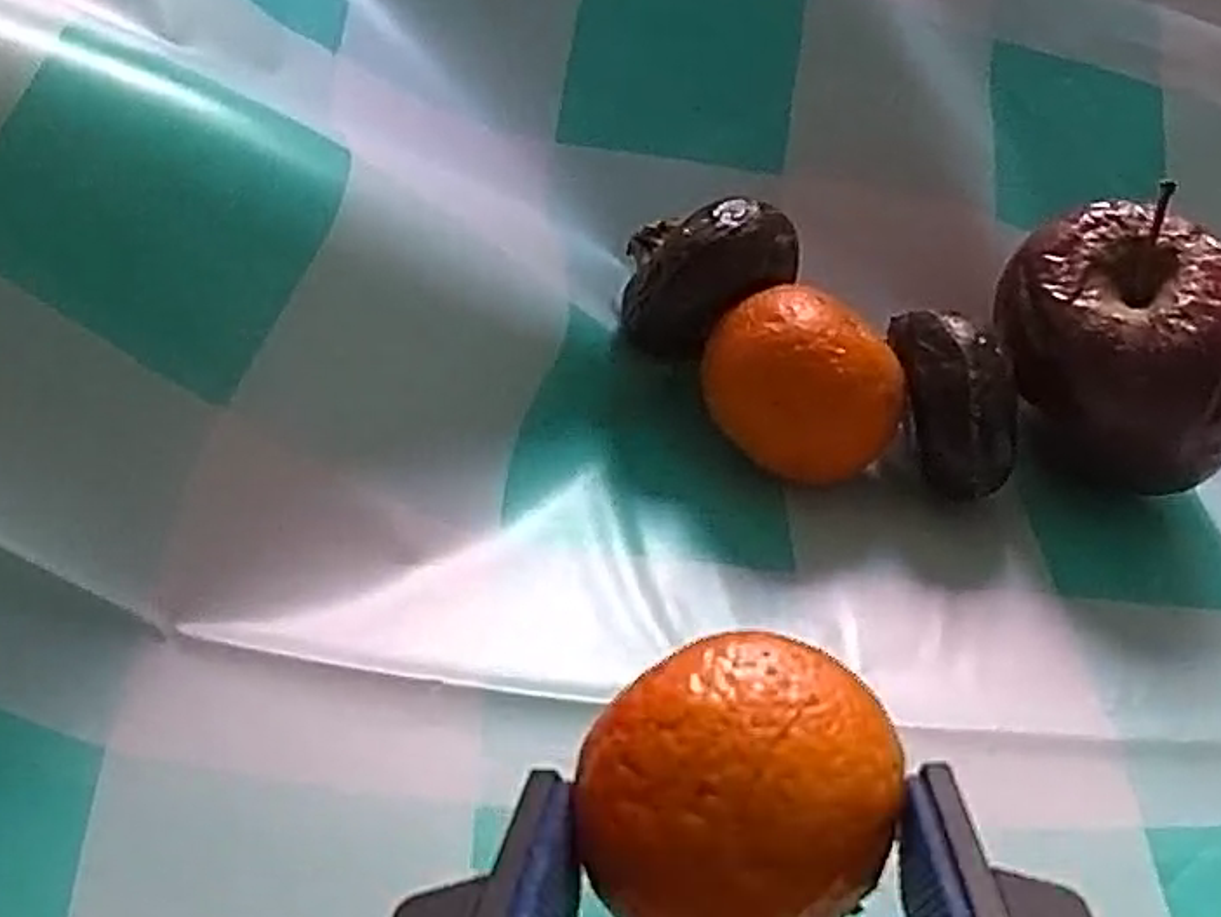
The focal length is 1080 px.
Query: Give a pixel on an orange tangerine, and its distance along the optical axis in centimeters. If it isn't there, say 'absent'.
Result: 736,796, 11 centimeters
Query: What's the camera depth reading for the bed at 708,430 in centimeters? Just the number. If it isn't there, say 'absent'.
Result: absent
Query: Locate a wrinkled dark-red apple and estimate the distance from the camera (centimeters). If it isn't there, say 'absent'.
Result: 1129,354, 21 centimeters
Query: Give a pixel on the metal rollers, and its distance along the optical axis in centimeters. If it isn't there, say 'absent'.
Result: absent
